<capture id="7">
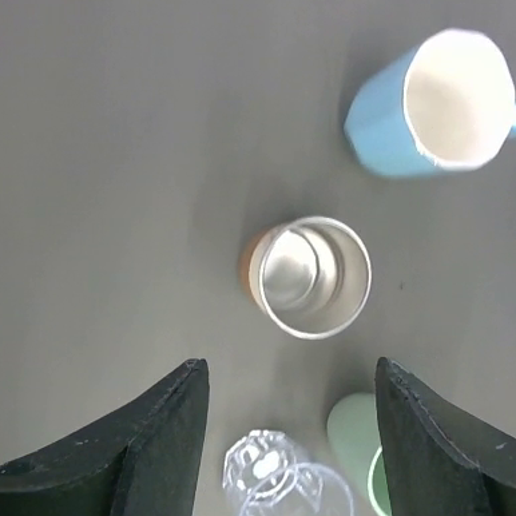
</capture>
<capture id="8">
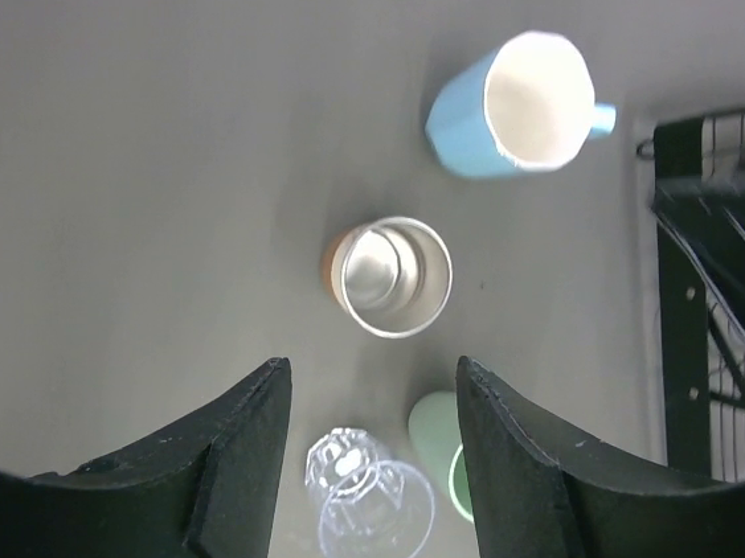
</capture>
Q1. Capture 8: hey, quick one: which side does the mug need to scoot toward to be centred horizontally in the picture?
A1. left

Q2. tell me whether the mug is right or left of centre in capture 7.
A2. right

